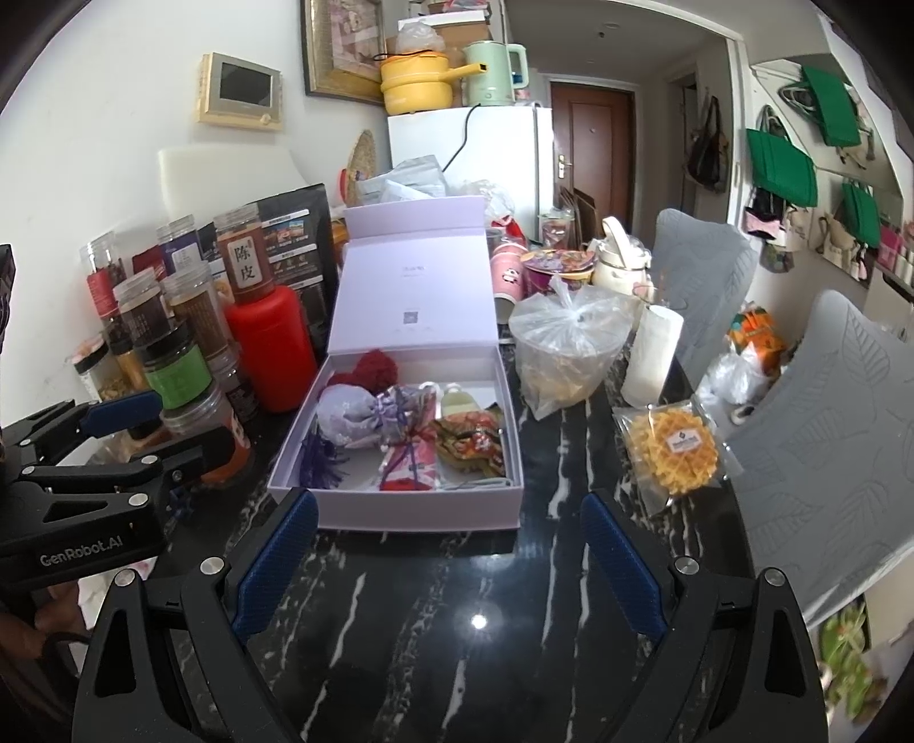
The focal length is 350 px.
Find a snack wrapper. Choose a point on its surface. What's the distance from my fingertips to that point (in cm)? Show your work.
Where the fingertips would meet: pixel (452, 487), depth ~ 12.9 cm
Snack wrapper: pixel (471, 440), depth ~ 32.1 cm
Forward = object depth - fingertip depth = 32.1 - 12.9 = 19.2 cm
Right of the fingertips ~ 1.9 cm
Down from the fingertips ~ 0.9 cm
Straight-line distance = sqrt(forward**2 + right**2 + down**2) = sqrt(19.2**2 + 1.9**2 + 0.9**2) = 19.3 cm
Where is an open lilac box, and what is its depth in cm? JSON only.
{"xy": [417, 511], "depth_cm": 28.1}
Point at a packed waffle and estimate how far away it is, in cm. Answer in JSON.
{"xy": [674, 451], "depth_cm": 28.0}
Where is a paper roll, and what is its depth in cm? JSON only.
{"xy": [651, 354], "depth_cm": 36.0}
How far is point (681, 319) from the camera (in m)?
0.326
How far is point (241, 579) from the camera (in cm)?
6.5
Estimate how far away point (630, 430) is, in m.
0.353
